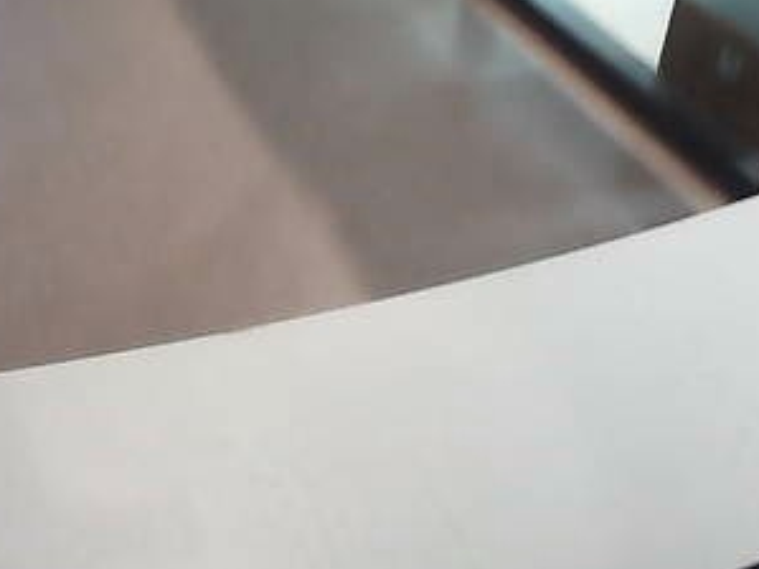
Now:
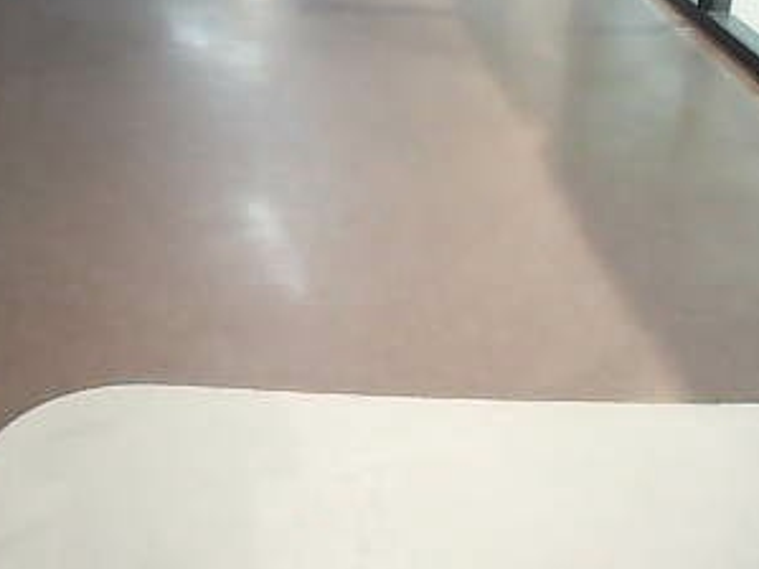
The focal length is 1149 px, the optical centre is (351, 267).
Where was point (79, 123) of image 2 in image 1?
out of view
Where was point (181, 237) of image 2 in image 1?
out of view
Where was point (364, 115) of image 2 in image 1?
out of view
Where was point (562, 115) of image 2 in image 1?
out of view
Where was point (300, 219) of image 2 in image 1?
out of view
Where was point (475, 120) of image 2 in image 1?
out of view
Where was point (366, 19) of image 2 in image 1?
out of view
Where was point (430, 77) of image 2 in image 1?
out of view
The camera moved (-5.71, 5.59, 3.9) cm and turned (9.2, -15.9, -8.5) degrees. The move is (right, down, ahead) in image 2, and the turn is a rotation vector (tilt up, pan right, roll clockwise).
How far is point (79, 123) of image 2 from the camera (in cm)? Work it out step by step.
Same point in image 1: out of view, so can't triangulate
Depth ≈ 285.7 cm
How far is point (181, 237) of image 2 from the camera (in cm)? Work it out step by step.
Same point in image 1: out of view, so can't triangulate
Depth ≈ 233.1 cm
